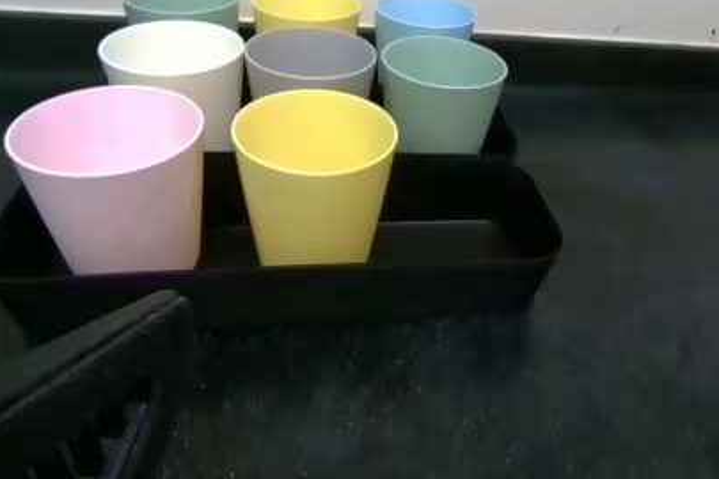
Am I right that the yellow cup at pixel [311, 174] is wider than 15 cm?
no
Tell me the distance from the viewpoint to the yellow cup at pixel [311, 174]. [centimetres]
22.6 cm
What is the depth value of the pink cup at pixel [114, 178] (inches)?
8.7 in
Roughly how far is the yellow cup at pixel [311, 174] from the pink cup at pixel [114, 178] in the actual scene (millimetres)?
75 mm
